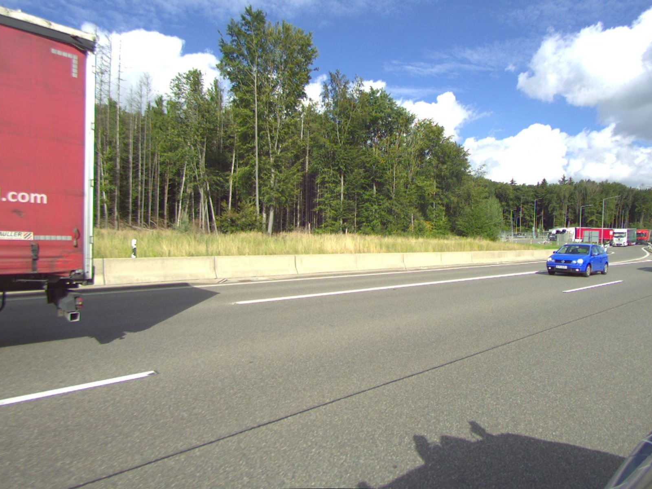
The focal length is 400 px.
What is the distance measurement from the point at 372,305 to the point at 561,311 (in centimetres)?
398

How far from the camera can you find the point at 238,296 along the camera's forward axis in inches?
410

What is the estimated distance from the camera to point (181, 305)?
9.07 meters

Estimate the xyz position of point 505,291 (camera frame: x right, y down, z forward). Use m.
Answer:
(5.31, 1.32, 11.87)

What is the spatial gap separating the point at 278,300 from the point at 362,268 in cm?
965

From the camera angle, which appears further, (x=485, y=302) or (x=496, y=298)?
(x=496, y=298)

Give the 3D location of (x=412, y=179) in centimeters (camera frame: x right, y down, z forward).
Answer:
(1512, -1095, 7062)

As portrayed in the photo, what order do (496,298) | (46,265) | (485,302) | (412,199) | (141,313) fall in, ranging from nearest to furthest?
(46,265) < (141,313) < (485,302) < (496,298) < (412,199)

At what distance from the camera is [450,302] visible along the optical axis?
952cm

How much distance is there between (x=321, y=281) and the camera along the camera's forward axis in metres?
14.2

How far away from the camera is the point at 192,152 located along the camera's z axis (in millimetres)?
51652

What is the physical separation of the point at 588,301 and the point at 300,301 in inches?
278

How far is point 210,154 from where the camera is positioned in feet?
190

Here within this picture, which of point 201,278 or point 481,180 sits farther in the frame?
point 481,180

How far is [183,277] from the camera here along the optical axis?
13.5 meters

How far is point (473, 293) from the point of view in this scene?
11.3 metres

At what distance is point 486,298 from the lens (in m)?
10.3

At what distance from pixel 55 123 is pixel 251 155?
46.2m

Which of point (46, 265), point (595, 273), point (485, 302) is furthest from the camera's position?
point (595, 273)

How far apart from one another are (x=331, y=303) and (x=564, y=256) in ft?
44.5

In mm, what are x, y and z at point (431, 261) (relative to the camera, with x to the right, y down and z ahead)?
(5964, 915, 22687)

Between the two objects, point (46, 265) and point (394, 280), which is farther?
point (394, 280)

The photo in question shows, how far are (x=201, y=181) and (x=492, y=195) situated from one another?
170ft
